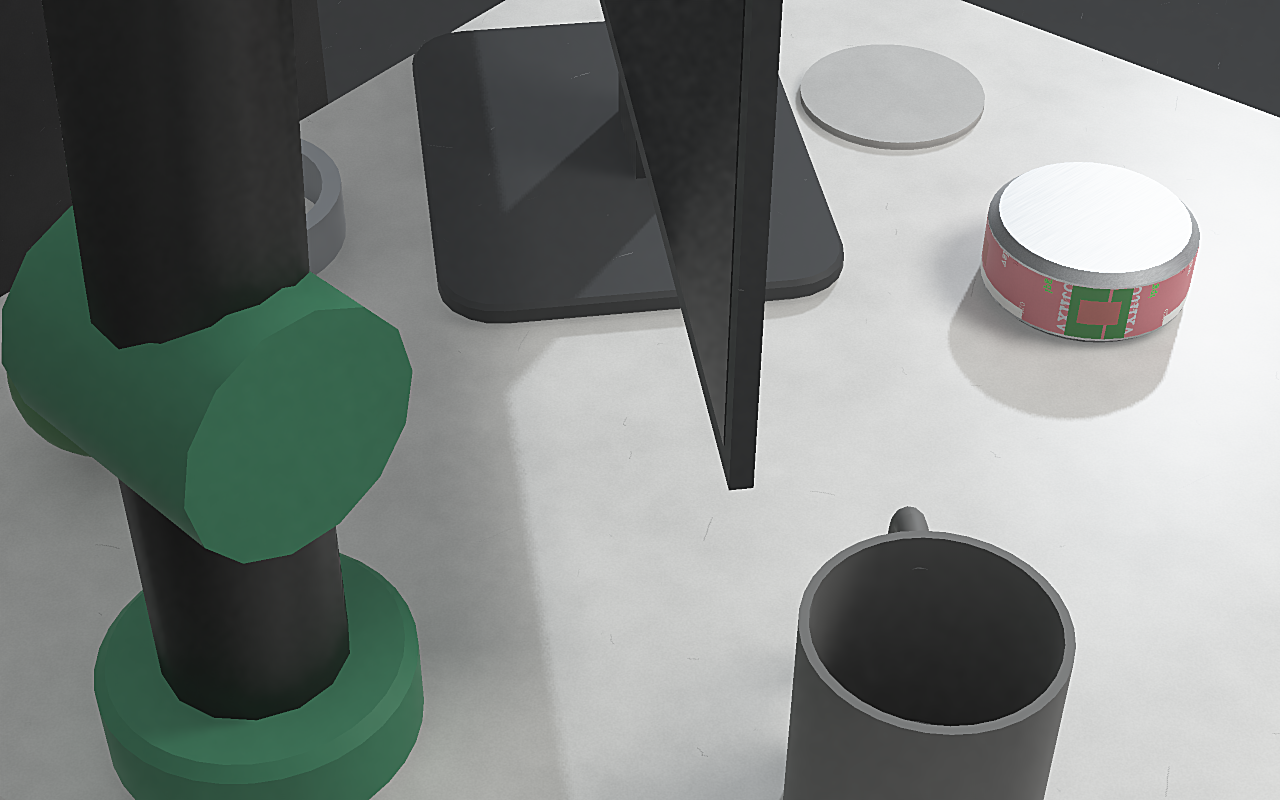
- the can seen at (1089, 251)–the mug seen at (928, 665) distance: 0.23 m
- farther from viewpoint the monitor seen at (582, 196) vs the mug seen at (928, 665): the monitor
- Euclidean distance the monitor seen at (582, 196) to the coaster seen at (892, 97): 0.17 m
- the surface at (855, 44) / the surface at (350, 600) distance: 0.45 m
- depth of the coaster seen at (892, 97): 0.94 m
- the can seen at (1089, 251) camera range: 0.79 m
